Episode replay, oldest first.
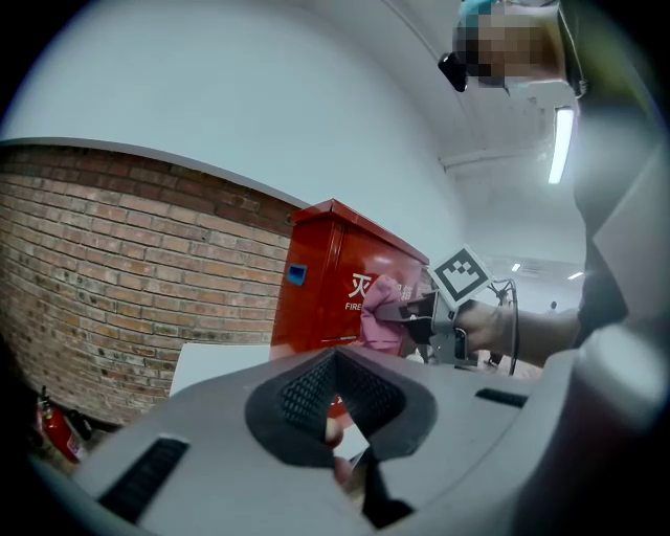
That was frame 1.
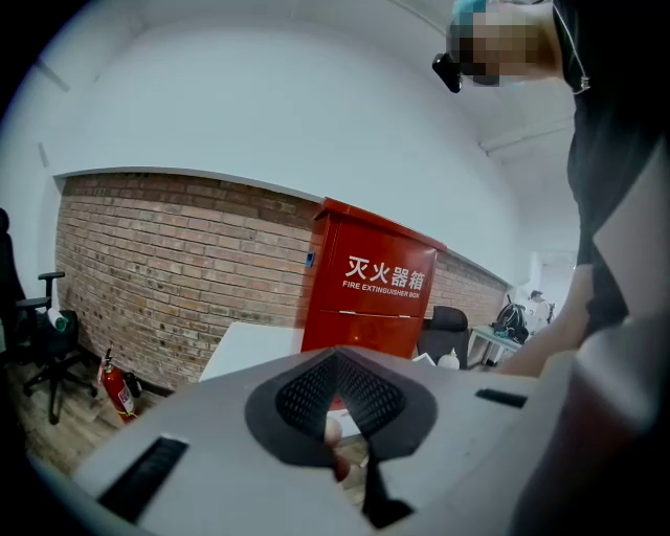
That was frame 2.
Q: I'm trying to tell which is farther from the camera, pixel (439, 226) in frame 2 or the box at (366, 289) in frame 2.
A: Pixel (439, 226) in frame 2.
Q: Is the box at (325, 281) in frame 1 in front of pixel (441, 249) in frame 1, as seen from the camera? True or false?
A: True.
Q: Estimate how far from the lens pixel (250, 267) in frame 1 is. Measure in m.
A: 0.634 m.
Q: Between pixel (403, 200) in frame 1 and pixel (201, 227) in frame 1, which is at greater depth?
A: Pixel (403, 200) in frame 1.
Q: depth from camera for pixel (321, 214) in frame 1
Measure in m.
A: 0.252 m.
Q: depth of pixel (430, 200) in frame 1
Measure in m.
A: 1.395 m.
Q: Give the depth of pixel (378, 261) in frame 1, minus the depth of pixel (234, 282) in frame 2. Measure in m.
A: -0.407 m.
